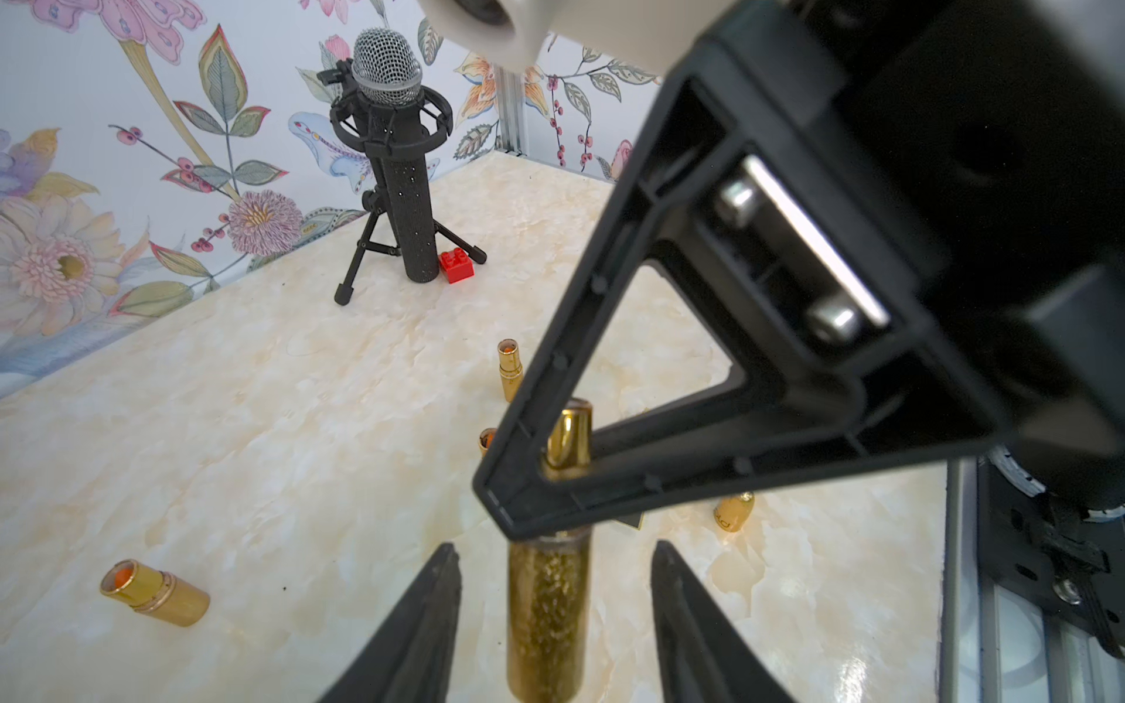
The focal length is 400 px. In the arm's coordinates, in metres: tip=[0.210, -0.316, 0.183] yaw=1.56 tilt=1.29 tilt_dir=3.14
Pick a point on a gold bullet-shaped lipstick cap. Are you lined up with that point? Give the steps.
Gold bullet-shaped lipstick cap: at (162, 596)
Where the gripper would land if it went straight down: (566, 691)
Gap right in the image ≈ -0.226 m
Gap up in the image ≈ 0.036 m
Image right, in the arm's axes = (cos(yaw), sin(yaw)) = (cos(1.56), sin(1.56)) = (0.011, 1.000)
Image up, in the arm's axes = (-sin(yaw), cos(yaw)) = (-1.000, 0.011)
Move = gap right × image right + gap up × image up = -0.226 × (0.011, 1.000) + 0.036 × (-1.000, 0.011) = (-0.038, -0.226) m
Target = tip + move = (0.210, -0.316) + (-0.038, -0.226) = (0.172, -0.542) m
Distance to move = √((-0.038)² + (-0.226)²) = 0.229 m
Lined up (within 0.02 m)? 0.229 ≥ 0.02, so no
